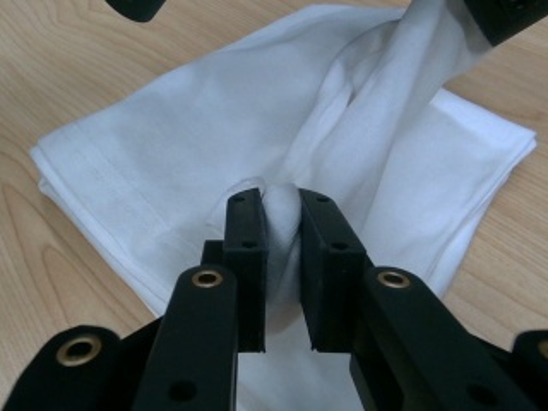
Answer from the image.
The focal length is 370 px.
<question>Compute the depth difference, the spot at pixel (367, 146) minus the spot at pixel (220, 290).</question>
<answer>7.1 centimetres</answer>
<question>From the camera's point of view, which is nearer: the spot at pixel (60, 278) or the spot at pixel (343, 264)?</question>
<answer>the spot at pixel (343, 264)</answer>
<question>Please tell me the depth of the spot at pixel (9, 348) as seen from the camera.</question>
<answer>13.6 centimetres</answer>
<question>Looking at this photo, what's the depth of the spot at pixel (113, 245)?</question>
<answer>13.6 centimetres</answer>
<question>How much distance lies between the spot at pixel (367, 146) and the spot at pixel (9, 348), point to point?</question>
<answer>15.8 centimetres</answer>
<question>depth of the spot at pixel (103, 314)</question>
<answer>14.4 centimetres</answer>
